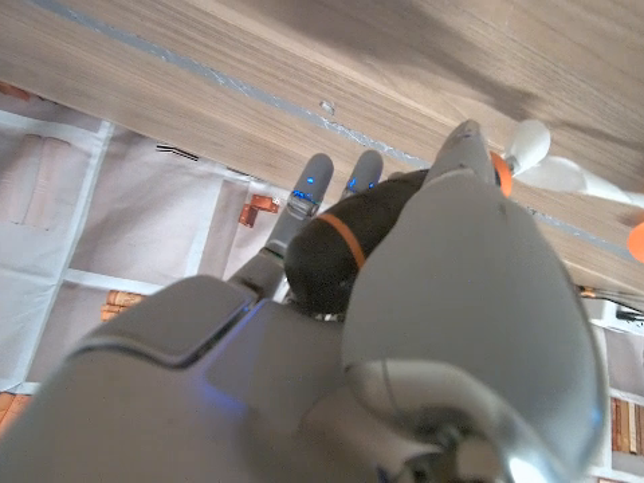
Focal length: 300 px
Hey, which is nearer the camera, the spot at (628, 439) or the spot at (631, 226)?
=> the spot at (631, 226)
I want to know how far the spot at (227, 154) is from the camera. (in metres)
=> 0.483 metres
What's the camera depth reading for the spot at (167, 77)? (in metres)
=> 0.322 metres
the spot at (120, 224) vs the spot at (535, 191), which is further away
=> the spot at (120, 224)
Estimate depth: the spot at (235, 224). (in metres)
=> 0.540 metres
